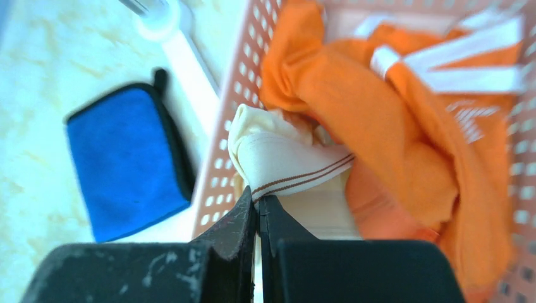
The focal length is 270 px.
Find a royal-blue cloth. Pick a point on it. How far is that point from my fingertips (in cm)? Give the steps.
Where the fingertips would meet: pixel (261, 191), depth: about 14.9 cm
Royal-blue cloth: pixel (116, 132), depth: about 30.5 cm
Forward = object depth - fingertip depth = 30.5 - 14.9 = 15.6 cm
Right of the fingertips: about -16.7 cm
Down from the fingertips: about -4.4 cm
Total distance = sqrt(forward^2 + right^2 + down^2) = sqrt(15.6^2 + (-16.7)^2 + (-4.4)^2) = 23.3 cm
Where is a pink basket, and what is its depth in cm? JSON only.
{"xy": [426, 14], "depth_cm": 21.2}
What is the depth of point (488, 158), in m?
0.187
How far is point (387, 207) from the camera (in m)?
0.188
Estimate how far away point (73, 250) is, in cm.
3.3
